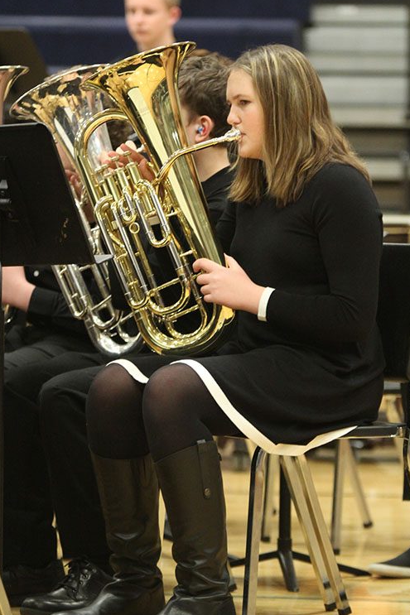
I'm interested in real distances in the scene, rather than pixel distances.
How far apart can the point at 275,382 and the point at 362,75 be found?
10454 mm

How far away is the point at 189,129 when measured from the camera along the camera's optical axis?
587 centimetres

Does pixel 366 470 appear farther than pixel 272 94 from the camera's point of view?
Yes

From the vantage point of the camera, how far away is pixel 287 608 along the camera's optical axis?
18.8 ft

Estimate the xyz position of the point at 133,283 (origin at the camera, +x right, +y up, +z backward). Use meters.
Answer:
(-0.16, 0.05, -5.29)

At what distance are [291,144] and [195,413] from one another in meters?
0.65

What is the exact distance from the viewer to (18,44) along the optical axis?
8914mm

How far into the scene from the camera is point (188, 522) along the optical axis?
16.1ft

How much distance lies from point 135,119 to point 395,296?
76 cm

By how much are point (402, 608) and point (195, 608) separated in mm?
916

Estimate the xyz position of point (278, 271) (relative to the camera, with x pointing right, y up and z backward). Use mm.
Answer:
(159, 79, -5179)

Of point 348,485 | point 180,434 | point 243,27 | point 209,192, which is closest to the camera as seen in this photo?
point 180,434

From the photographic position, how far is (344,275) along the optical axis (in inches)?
196

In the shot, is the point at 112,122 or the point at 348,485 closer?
the point at 112,122

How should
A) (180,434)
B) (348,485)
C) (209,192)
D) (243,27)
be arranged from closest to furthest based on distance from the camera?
(180,434)
(209,192)
(348,485)
(243,27)

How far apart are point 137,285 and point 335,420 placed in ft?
1.78

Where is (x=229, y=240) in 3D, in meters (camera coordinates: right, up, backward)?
(0.06, 0.16, -5.57)

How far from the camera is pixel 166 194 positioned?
518 cm

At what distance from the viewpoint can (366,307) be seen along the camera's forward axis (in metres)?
5.00

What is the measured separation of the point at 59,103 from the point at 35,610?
1.22 meters

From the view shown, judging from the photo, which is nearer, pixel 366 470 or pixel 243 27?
pixel 366 470

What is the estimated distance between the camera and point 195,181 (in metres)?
5.20

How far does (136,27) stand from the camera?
1026 cm
